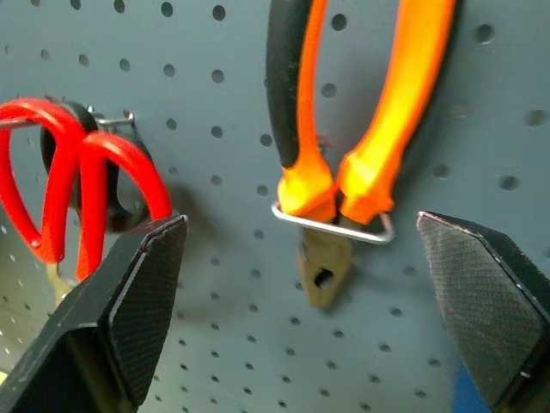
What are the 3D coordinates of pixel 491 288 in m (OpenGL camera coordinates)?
(0.047, -0.017, -0.071)

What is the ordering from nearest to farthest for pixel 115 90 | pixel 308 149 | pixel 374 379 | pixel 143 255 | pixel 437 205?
pixel 143 255 → pixel 308 149 → pixel 437 205 → pixel 115 90 → pixel 374 379

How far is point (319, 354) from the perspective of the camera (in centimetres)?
19.4

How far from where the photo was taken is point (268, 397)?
225 millimetres

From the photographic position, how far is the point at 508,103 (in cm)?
11.5

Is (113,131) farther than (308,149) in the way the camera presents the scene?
Yes

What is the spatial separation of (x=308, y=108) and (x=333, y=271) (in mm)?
85

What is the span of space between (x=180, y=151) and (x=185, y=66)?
0.128 feet

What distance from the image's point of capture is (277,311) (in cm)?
18.9

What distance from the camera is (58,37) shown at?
6.28 inches

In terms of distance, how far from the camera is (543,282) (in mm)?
66

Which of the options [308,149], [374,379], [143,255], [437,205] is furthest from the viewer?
[374,379]

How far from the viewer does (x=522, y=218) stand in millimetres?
129

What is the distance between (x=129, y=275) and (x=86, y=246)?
0.108 meters

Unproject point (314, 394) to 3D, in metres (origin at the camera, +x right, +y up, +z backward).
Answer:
(0.028, -0.118, -0.210)

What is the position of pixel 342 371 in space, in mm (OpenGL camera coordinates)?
(42, -95, -194)

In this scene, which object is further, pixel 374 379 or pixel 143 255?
pixel 374 379

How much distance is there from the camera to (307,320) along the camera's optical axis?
186mm

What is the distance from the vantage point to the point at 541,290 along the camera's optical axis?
0.209 feet

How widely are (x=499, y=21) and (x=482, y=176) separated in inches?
2.05

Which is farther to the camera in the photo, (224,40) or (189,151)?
(189,151)

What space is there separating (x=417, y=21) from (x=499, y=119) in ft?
0.157

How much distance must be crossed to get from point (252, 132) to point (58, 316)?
10.7 centimetres
